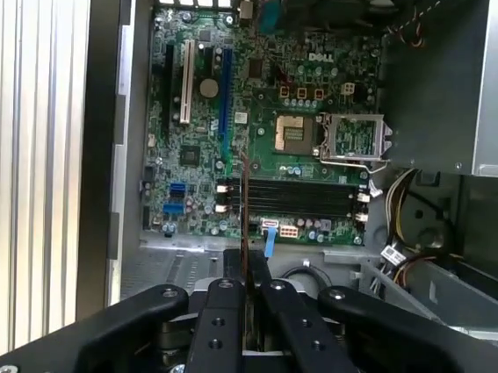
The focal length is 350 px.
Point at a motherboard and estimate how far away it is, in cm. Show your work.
Position in the image: (284, 101)
Edges: (147, 121), (384, 135)
Size in pixels = √((384 − 147)² + (135 − 121)²) = 237 px
True size ≈ 24.7 cm
Distance = focal length × true size / size in pixels = 350 × 24.7 / 237 = 36.5 cm
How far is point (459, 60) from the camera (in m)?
0.254
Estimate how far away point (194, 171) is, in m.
0.380
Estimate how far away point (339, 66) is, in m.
0.370
